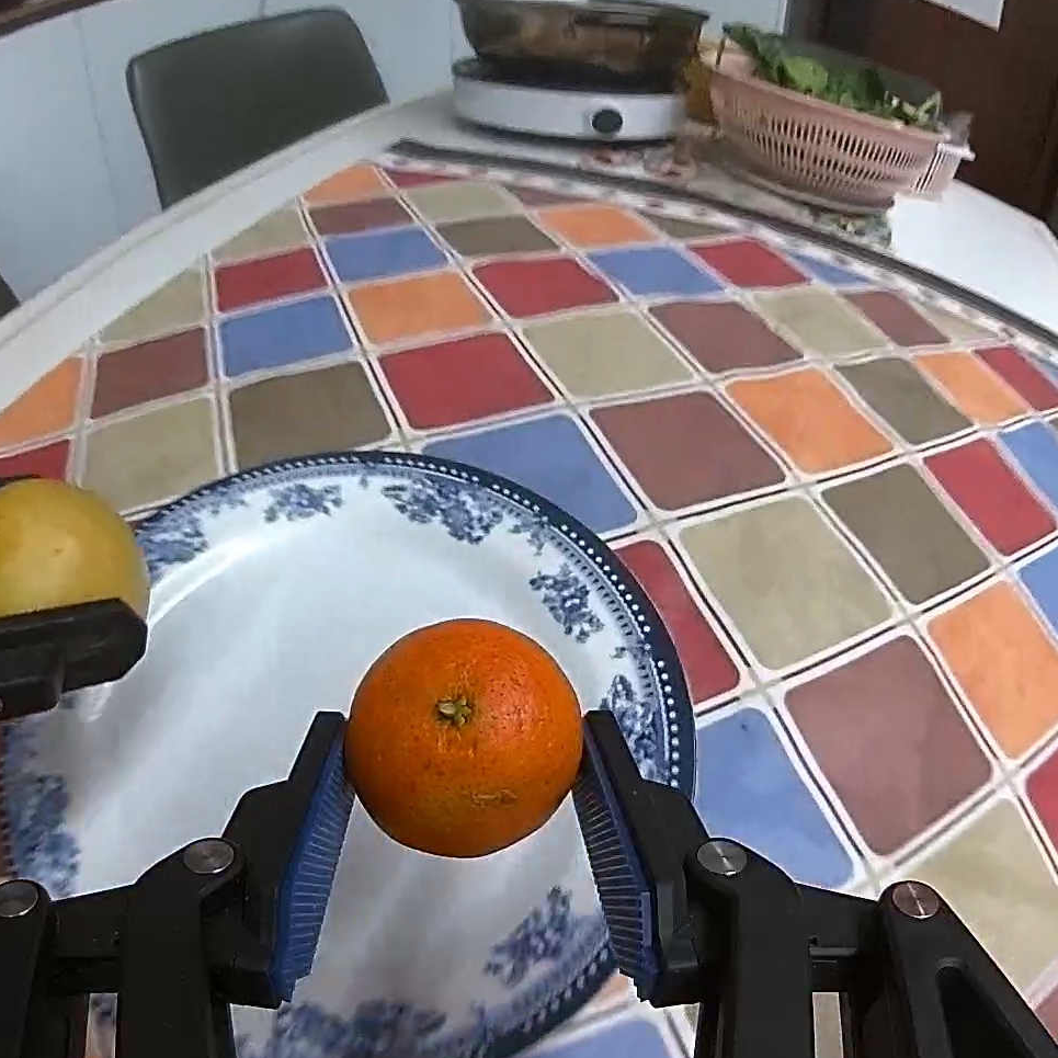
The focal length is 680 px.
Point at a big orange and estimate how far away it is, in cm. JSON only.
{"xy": [462, 744], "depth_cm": 9.9}
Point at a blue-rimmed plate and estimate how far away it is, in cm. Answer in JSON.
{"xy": [291, 571], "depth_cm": 23.3}
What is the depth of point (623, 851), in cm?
8.3
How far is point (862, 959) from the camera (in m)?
0.062
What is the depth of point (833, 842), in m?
0.169
